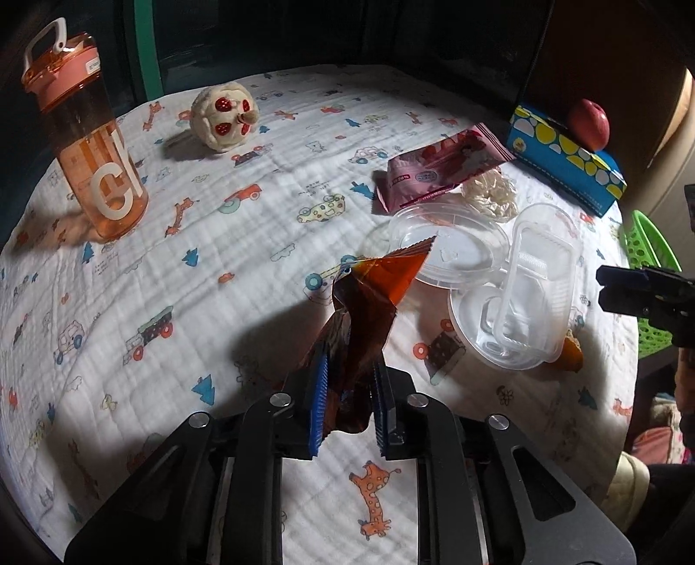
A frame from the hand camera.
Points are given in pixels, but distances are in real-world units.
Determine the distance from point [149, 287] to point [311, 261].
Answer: ~134 millimetres.
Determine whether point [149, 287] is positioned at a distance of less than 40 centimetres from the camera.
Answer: Yes.
